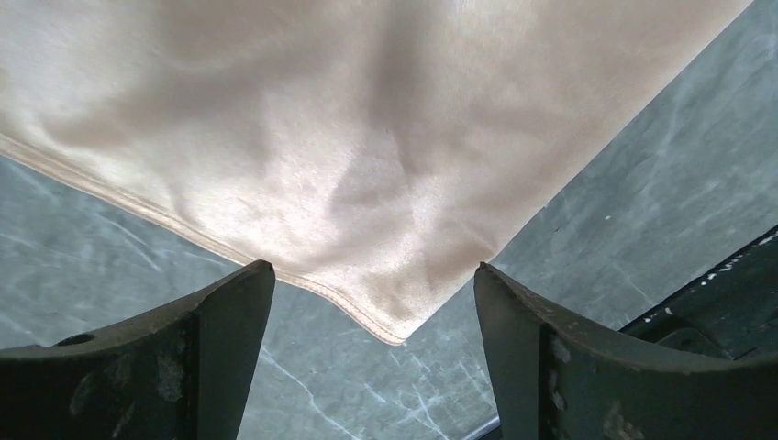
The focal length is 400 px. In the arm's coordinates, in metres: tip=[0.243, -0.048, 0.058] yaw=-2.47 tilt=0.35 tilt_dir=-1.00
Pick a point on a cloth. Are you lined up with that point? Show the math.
Cloth: at (347, 137)
Going straight down, the gripper lands at: (372, 203)
Gap right in the image ~ -0.011 m
Gap up in the image ~ 0.034 m
Image right, in the arm's axes = (cos(yaw), sin(yaw)) = (cos(-2.47), sin(-2.47)) = (-0.783, -0.622)
Image up, in the arm's axes = (-sin(yaw), cos(yaw)) = (0.622, -0.783)
Move = gap right * image right + gap up * image up = -0.011 * (-0.783, -0.622) + 0.034 * (0.622, -0.783) = (0.030, -0.020) m
Goal = tip + move = (0.243, -0.048) + (0.030, -0.020) = (0.273, -0.068) m
Length of the move = sqrt(0.030**2 + (-0.020)**2) = 0.036 m
Lined up (within 0.02 m)? 0.036 >= 0.02, so no
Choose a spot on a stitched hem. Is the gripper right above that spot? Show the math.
Stitched hem: at (66, 173)
Going straight down, the gripper lands at: (372, 203)
Gap right in the image ~ -0.139 m
Gap up in the image ~ 0.018 m
Image right, in the arm's axes = (cos(yaw), sin(yaw)) = (cos(-2.47), sin(-2.47)) = (-0.783, -0.622)
Image up, in the arm's axes = (-sin(yaw), cos(yaw)) = (0.622, -0.783)
Move = gap right * image right + gap up * image up = -0.139 * (-0.783, -0.622) + 0.018 * (0.622, -0.783) = (0.120, 0.072) m
Goal = tip + move = (0.243, -0.048) + (0.120, 0.072) = (0.363, 0.024) m
Length of the move = sqrt(0.120**2 + 0.072**2) = 0.140 m
Lined up (within 0.02 m)? 0.140 >= 0.02, so no
